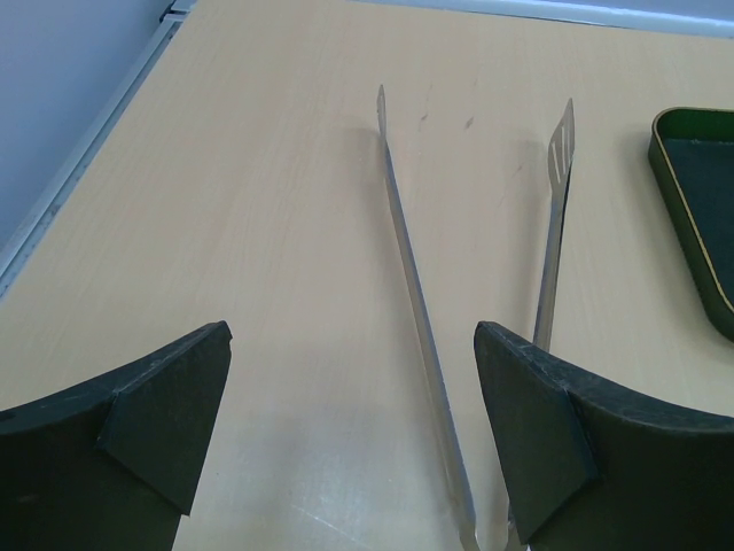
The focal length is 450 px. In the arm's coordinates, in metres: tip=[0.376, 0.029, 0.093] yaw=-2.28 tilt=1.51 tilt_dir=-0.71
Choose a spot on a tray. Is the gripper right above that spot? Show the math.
Tray: at (692, 144)
Where the gripper would land: (355, 414)
Offset right in the picture ≈ 0.243 m
Offset up in the picture ≈ 0.195 m
Picture right, in the arm's axes = (cos(yaw), sin(yaw)) = (cos(-2.28), sin(-2.28)) = (-0.651, -0.759)
Picture up, in the arm's axes = (-sin(yaw), cos(yaw)) = (0.759, -0.651)
Move = offset right × picture right + offset up × picture up = 0.243 × (-0.651, -0.759) + 0.195 × (0.759, -0.651) = (-0.010, -0.311) m
Target = tip + move = (0.376, 0.029) + (-0.010, -0.311) = (0.366, -0.282) m
Distance to move = √((-0.010)² + (-0.311)²) = 0.311 m
Lined up (within 0.02 m)? 0.311 ≥ 0.02, so no
